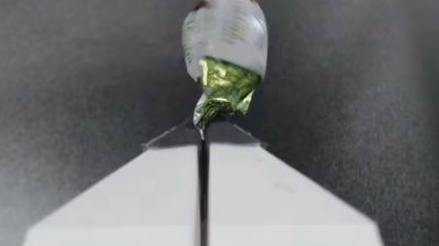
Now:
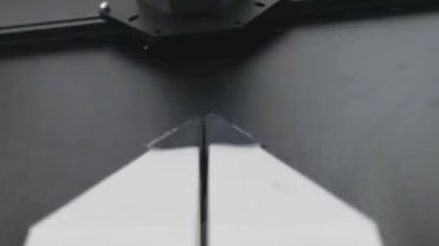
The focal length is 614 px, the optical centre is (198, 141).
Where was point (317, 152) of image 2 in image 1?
out of view
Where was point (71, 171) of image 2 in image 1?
[67, 26]
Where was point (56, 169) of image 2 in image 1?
[50, 24]
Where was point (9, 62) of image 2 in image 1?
out of view
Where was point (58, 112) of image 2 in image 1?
out of view
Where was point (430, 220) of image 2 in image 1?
out of view
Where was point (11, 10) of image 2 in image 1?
out of view
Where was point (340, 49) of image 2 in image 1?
out of view
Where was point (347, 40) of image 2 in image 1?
out of view
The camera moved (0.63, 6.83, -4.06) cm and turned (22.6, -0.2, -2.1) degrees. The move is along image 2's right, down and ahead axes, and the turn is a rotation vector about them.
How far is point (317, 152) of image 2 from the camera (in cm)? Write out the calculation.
In image 1: out of view, so can't triangulate
Estimated depth: about 48.8 cm
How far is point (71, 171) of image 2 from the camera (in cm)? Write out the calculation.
In image 1: (67, 26)
Lens distortion: small
With the camera's turn undone = (67, 26) rotated by (-22.6, 0.2, 2.1) degrees = (69, 267)
Shift in y = 267 - 171 = 96 px
Pixels from centre = 267 - 141 = 126 px
Depth = (focal length * move down - pixels from centre * move ahead) / shift = (614 * 6.83 - 126 * (-4.06)) / 96 = (4193.62 - (-511.56)) / 96 = 4705.18 / 96 = 49.0 cm
